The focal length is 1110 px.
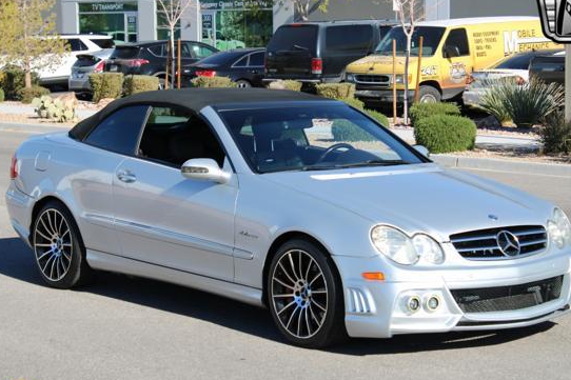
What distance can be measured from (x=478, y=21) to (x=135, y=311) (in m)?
19.4

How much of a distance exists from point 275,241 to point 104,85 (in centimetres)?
2401

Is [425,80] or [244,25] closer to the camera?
[425,80]

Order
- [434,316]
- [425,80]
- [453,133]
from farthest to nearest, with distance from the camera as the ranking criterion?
[425,80]
[453,133]
[434,316]

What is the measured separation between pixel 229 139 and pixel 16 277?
104 inches

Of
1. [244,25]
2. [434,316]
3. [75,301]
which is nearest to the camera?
[434,316]

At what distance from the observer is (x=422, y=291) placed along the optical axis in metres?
6.16

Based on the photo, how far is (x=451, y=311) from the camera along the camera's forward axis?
6223mm

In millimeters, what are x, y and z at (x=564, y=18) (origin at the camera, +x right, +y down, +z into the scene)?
(5964, -3675, 23788)

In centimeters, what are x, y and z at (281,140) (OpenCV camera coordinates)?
(-2, -33, 742)

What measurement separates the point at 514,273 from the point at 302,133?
1919 millimetres

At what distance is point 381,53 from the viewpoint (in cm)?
2569

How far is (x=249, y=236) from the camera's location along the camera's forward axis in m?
6.86

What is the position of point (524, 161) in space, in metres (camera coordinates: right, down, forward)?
(3.78, -0.45, 17.61)

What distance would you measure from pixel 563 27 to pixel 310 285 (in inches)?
743

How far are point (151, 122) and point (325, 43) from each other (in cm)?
1931

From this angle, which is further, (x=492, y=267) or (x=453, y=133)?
(x=453, y=133)

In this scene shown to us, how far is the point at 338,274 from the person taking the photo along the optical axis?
250 inches

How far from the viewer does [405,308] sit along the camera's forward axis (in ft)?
20.3

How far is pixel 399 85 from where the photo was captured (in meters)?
24.2

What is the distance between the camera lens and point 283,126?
24.6 feet

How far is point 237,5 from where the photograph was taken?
1961 inches

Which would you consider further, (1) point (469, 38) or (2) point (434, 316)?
(1) point (469, 38)
